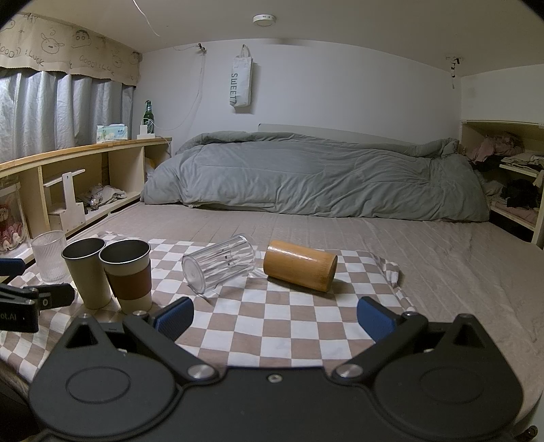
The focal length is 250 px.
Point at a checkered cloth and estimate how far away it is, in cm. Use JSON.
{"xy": [272, 316], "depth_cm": 37.1}
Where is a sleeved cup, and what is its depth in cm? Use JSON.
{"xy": [128, 274], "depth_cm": 30.2}
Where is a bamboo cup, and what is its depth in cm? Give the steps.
Pixel: (300, 265)
Endpoints: (295, 284), (304, 246)
Span in pixels = √((304 - 295)² + (284 - 246)²) = 39 px
Actual span ≈ 6.8 cm
Depth = focal length × actual span / span in pixels = 250 × 6.8 / 39 = 43.6 cm
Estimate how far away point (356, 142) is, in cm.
137.0
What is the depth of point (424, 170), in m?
1.255
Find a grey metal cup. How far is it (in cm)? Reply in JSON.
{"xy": [87, 272], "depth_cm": 30.2}
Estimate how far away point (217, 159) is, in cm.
116.2
